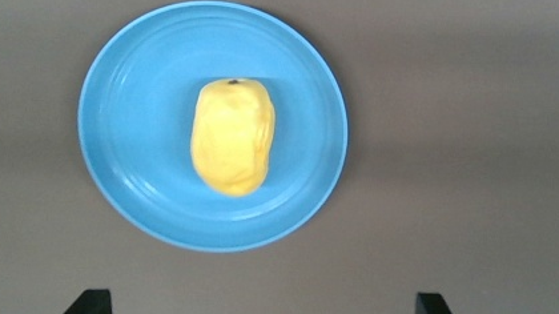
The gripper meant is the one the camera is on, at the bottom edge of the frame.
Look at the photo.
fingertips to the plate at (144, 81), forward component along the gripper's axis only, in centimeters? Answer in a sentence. The forward offset of the plate at (144, 81) from the gripper's fingertips along the tool axis is 23.3cm.
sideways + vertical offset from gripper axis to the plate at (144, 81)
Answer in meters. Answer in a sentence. In the end effector's frame, pointing the fingers straight at the plate at (144, 81) calls for a shift of 0.106m to the left and 0.059m up.
